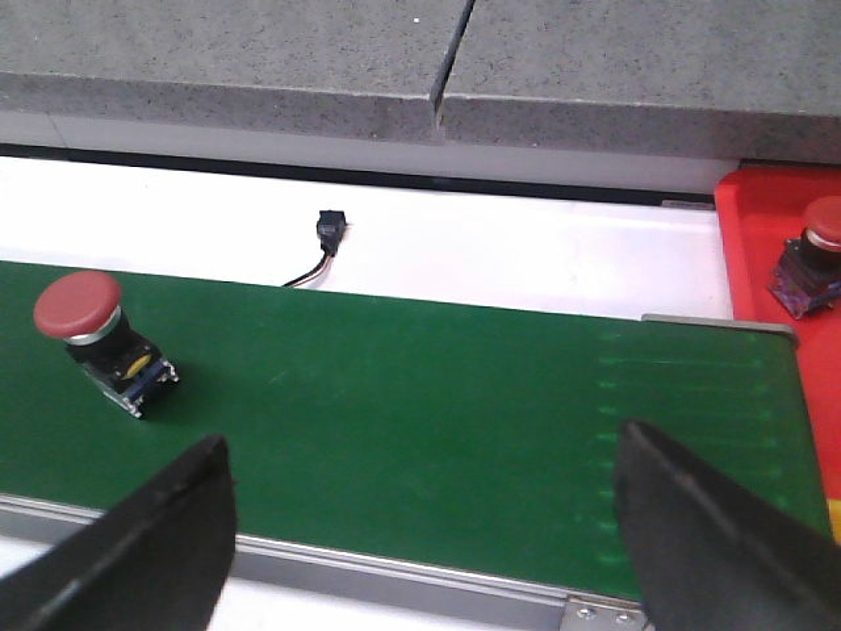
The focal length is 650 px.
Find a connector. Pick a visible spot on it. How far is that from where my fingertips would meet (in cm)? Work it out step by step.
Where the fingertips would meet: pixel (433, 478), depth ≈ 11.7 cm
Connector: pixel (331, 226), depth ≈ 49.7 cm
Forward = object depth − fingertip depth = 49.7 − 11.7 = 38.0 cm
Right of the fingertips ≈ -6.8 cm
Down from the fingertips ≈ -8.9 cm
Straight-line distance = √(forward² + right² + down²) = √(38.0² + (-6.8)² + (-8.9)²) = 39.6 cm
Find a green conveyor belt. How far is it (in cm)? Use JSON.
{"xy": [427, 433], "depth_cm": 31.8}
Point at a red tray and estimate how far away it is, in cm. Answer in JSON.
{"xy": [760, 203], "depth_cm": 47.6}
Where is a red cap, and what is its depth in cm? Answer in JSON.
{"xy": [76, 305], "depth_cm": 28.9}
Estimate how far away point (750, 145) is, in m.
0.439
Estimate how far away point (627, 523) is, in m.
0.109
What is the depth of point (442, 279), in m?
0.475
